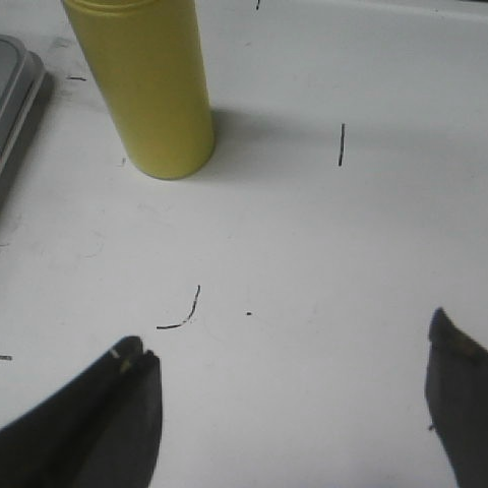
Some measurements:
1. How far should the hand move laterally to line up with the scale at 0,75? Reply in plain English.
Roughly 19.3 centimeters to the left for the scale at 0,75.
2. If the gripper were to line up with the bottle at 139,45, would it shift left or right? Reply in plain English.
The bottle at 139,45? left.
3. How far does the arm still need to advance before the fingertips are even with the bottle at 139,45? Reply in plain English.
The bottle at 139,45: 15.9 centimeters.
4. How far ahead of the fingertips is the scale at 0,75, measured along the gripper's pointing direction? Reply in plain English.
25.4 centimeters or so.
5. Tell me the up/down offset of the bottle at 139,45 relative to the end effector's line of sight in the wrist image. Reply in plain English.
Offset is 7.0 centimeters up.
